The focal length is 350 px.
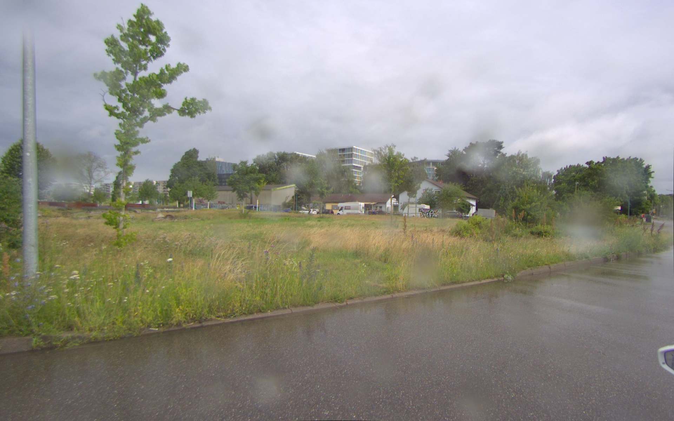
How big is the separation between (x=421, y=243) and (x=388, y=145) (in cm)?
1561

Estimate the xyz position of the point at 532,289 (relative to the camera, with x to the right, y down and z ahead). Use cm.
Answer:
(536, 205, 960)

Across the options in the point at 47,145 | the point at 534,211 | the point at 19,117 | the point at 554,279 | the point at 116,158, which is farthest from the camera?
the point at 47,145

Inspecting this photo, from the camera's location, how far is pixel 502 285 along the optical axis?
866cm

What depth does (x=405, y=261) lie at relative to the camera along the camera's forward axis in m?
7.40

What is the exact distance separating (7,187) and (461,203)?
6648 cm

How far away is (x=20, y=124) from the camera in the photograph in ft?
14.9

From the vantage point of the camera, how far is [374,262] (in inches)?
337

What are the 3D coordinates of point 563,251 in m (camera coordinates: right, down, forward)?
(7.15, 1.17, 11.06)

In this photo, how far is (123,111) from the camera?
7379 millimetres

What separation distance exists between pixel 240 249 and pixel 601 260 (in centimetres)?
1252

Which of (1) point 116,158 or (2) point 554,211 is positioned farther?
(2) point 554,211

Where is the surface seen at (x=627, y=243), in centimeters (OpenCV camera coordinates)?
(1222, 123, 1469)

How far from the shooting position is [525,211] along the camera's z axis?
2117 centimetres

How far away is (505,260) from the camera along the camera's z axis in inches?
351

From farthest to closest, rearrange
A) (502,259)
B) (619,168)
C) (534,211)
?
(619,168)
(534,211)
(502,259)

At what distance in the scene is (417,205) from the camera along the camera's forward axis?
2480 inches

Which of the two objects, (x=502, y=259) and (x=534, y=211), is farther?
(x=534, y=211)

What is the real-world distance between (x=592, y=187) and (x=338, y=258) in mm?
59890

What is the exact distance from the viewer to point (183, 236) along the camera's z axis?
9.69 m

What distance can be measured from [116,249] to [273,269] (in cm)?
355

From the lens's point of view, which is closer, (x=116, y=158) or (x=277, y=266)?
(x=277, y=266)

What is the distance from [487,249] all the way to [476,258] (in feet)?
5.44
